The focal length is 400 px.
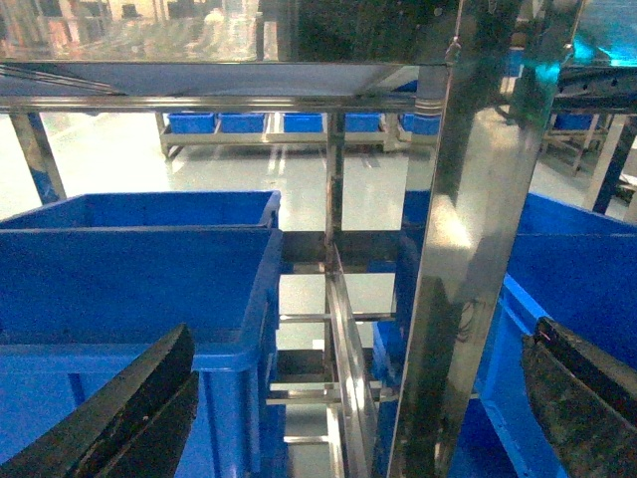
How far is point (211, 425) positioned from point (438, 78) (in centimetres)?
30.9

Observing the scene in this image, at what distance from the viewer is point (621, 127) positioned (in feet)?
2.877

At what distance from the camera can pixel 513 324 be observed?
40.5cm

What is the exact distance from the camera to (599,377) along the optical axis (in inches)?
3.07

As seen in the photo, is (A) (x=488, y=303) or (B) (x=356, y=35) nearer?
(B) (x=356, y=35)

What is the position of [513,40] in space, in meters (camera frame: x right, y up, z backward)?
(0.057, 0.064, -0.121)

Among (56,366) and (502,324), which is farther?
(502,324)

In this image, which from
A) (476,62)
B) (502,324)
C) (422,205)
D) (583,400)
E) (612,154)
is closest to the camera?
(583,400)

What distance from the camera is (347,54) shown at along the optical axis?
5.28 inches

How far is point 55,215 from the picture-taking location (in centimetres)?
84.4

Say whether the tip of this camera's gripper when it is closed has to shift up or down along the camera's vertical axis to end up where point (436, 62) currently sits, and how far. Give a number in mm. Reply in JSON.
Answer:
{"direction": "up", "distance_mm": 81}

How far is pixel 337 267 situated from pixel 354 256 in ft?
0.576

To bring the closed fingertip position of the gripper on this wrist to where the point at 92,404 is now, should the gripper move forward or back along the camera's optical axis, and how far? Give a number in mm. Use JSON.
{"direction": "back", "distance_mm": 28}

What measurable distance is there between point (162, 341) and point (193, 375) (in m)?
0.014

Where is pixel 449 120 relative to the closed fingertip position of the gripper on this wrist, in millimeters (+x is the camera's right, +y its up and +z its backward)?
(32, 65, -33)

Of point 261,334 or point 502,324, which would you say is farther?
point 502,324

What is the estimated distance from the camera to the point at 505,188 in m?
0.147

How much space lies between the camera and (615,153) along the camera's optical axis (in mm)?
896

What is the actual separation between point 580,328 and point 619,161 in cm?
51.2

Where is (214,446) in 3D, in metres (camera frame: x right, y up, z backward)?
(-0.093, -0.166, -0.336)

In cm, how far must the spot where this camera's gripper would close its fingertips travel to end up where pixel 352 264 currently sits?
93.8

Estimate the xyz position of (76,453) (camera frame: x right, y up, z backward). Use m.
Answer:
(-0.040, -0.033, -0.064)

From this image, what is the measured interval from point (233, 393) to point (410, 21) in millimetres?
287

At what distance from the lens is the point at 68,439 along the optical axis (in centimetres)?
6.6

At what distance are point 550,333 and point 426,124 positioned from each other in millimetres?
84

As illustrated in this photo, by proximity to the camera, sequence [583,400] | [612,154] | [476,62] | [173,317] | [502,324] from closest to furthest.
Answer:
[583,400]
[476,62]
[502,324]
[173,317]
[612,154]

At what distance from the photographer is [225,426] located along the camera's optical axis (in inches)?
13.01
